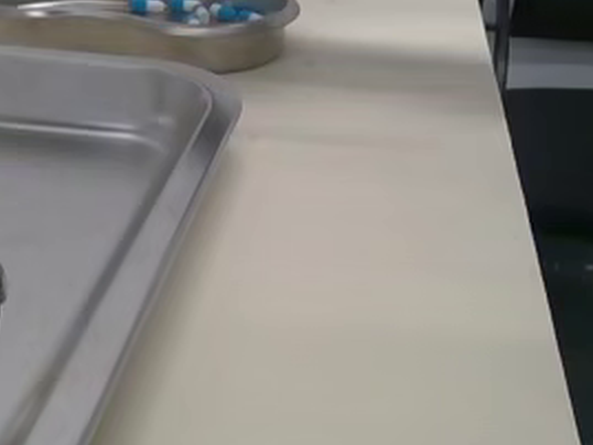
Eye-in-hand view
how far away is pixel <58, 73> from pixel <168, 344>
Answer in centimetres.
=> Approx. 16.3 cm.
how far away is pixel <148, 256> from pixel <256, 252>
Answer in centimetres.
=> Approx. 4.0 cm.
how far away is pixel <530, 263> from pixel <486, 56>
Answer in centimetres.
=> Approx. 19.6 cm.
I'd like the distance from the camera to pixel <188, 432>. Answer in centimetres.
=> Approx. 19.4 cm.
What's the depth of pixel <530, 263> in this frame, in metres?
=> Approx. 0.270 m.
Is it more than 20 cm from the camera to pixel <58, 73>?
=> Yes.
